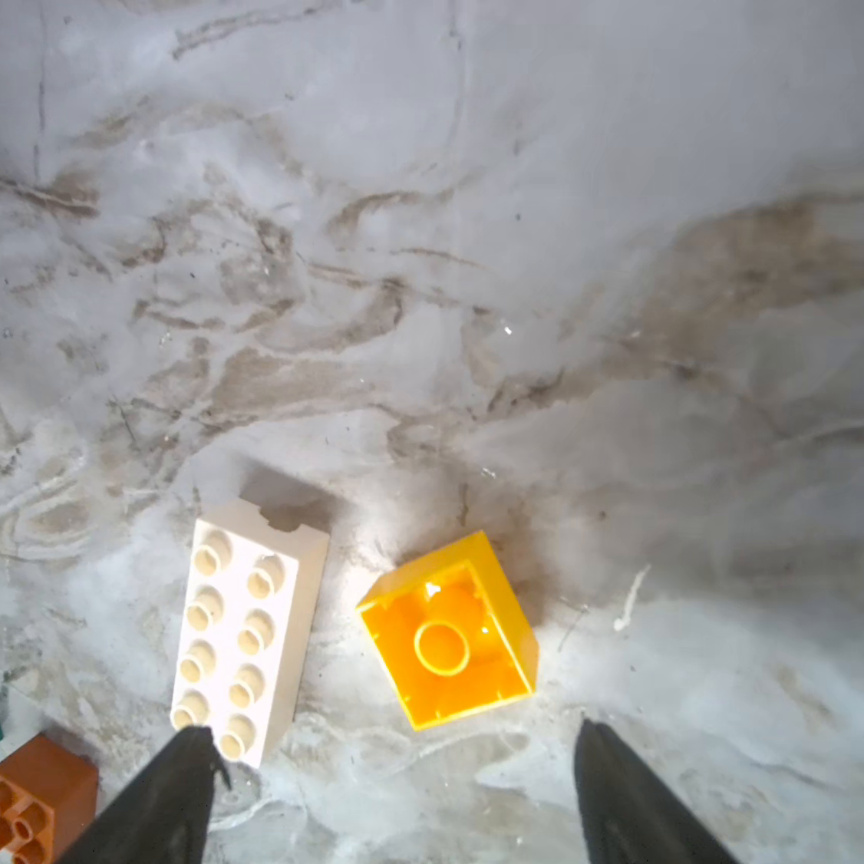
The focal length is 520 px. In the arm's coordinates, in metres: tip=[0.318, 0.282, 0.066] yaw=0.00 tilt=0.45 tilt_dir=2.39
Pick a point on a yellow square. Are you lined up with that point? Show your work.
Yellow square: pixel (445, 631)
Going straight down, the gripper lands at: (437, 676)
Gap right in the image ~ 0.001 m
Gap up in the image ~ 0.010 m
Image right, in the arm's axes = (cos(yaw), sin(yaw)) = (cos(0.00), sin(0.00)) = (1.000, 0.000)
Image up, in the arm's axes = (-sin(yaw), cos(yaw)) = (0.000, 1.000)
Move = gap right * image right + gap up * image up = 0.001 * (1.000, 0.000) + 0.010 * (0.000, 1.000) = (0.001, 0.010) m
New position = tip + move = (0.318, 0.282) + (0.001, 0.010) = (0.319, 0.292) m
Length of the move = sqrt(0.001**2 + 0.010**2) = 0.010 m
Lined up (within 0.02 m)? 0.010 < 0.02, so yes
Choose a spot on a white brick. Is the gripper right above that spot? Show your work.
White brick: pixel (249, 631)
Going straight down, the gripper lands at: (437, 676)
Gap right in the image ~ -0.051 m
Gap up in the image ~ 0.002 m
Image right, in the arm's axes = (cos(yaw), sin(yaw)) = (cos(0.00), sin(0.00)) = (1.000, 0.000)
Image up, in the arm's axes = (-sin(yaw), cos(yaw)) = (0.000, 1.000)
Move = gap right * image right + gap up * image up = -0.051 * (1.000, 0.000) + 0.002 * (0.000, 1.000) = (-0.051, 0.002) m
New position = tip + move = (0.318, 0.282) + (-0.051, 0.002) = (0.267, 0.284) m
Length of the move = sqrt((-0.051)**2 + 0.002**2) = 0.051 m
Lined up (within 0.02 m)? 0.051 >= 0.02, so no
